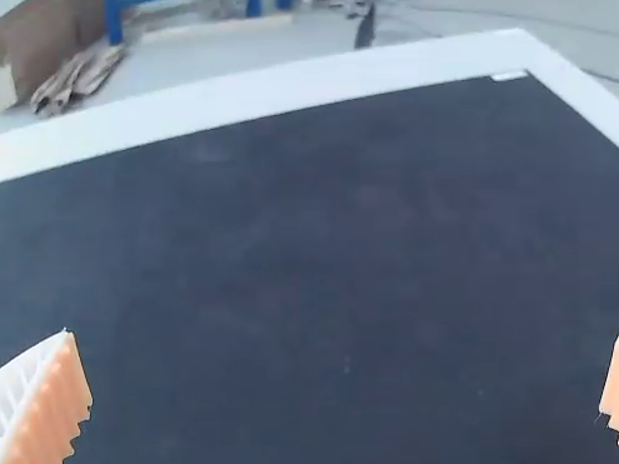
Which lies at a shorter distance from the camera: the spot at (x=238, y=45) or the spot at (x=554, y=413)? Format: JSON
=> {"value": "spot at (x=554, y=413)"}
Say the depth of the spot at (x=270, y=397). In cm, please. Format: JSON
=> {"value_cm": 58.1}
how far is it the spot at (x=270, y=397) to the spot at (x=554, y=413)
In cm, please. Format: JSON
=> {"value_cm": 24.8}
Which is closer: the spot at (x=268, y=203), the spot at (x=34, y=332)? Format: JSON
=> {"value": "spot at (x=34, y=332)"}
